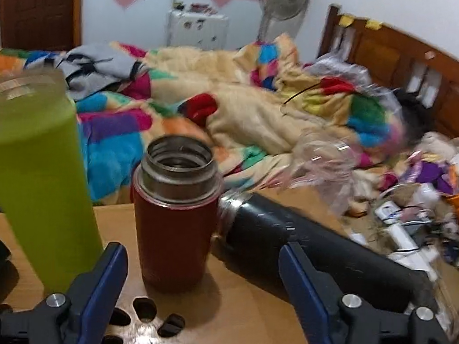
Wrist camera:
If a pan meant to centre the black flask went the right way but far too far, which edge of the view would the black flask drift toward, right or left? left
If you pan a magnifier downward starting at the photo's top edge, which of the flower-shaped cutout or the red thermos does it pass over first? the red thermos
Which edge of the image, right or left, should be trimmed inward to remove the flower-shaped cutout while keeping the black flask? left
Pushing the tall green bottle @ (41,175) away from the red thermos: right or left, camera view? left
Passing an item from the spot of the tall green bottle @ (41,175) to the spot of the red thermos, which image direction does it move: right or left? right
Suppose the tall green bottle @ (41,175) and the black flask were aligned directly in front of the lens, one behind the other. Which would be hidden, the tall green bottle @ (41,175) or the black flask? the black flask
